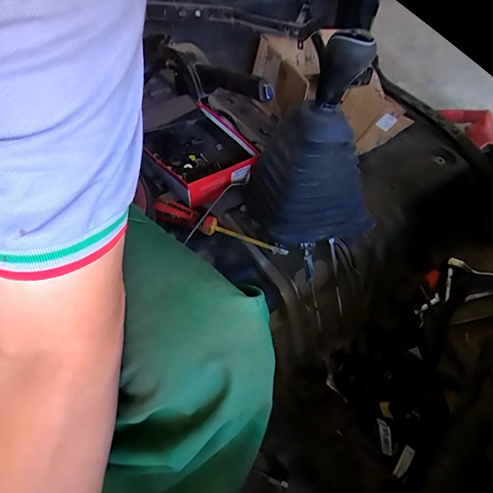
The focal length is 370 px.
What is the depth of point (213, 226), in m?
0.542
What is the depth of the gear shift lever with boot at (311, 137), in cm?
48.0
